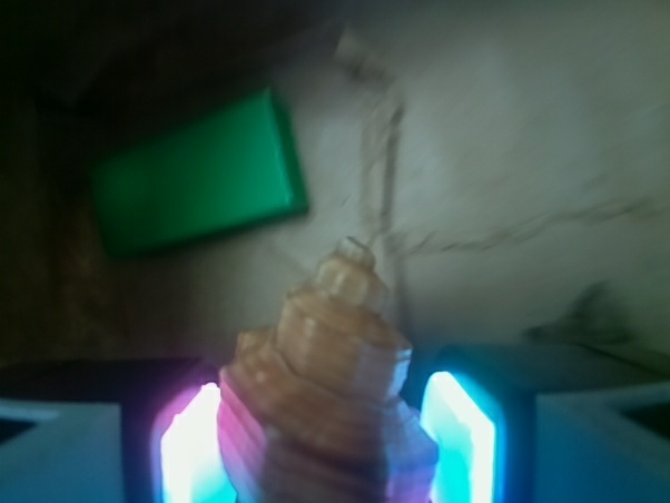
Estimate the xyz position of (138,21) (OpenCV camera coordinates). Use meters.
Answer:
(-0.054, -0.064, 0.094)

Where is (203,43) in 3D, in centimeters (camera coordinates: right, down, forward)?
(-4.0, -6.3, 10.6)

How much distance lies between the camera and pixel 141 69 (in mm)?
108

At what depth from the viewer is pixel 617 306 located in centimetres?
9.3

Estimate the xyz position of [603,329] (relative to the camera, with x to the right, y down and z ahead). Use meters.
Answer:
(0.070, 0.020, 0.094)

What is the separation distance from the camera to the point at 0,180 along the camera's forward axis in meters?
0.085

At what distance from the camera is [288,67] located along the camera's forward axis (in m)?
0.105

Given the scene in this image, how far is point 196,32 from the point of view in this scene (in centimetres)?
10.4

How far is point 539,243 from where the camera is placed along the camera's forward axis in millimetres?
96

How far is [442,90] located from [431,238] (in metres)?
0.040

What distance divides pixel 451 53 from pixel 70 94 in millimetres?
108

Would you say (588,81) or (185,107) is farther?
(185,107)

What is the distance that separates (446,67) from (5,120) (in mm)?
118

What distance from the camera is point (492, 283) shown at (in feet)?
0.322

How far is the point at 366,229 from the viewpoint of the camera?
103 mm

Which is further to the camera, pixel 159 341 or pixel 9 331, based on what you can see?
pixel 159 341

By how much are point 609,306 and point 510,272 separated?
2.7 centimetres

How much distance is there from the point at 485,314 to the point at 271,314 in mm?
60

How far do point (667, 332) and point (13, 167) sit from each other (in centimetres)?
17.8

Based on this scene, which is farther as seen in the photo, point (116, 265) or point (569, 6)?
point (116, 265)

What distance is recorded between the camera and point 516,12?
9.4 cm
